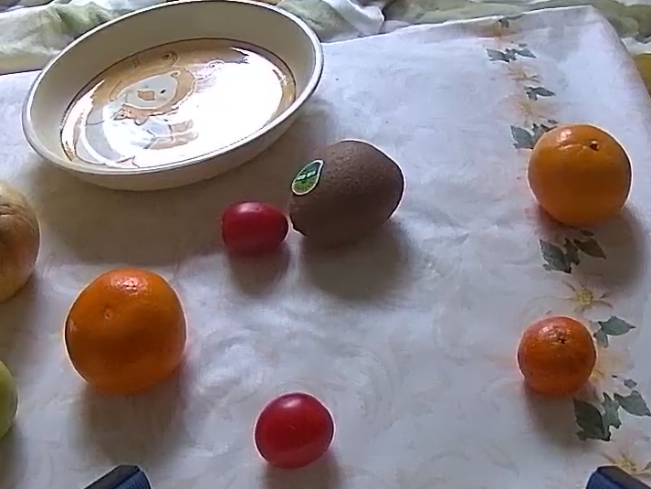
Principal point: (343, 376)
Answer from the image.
Q1. Compute the position of the kiwi relative to the camera in centimeters. Axis convention: x right, y down, z forward.
A1. (-0.8, -5.8, 33.1)

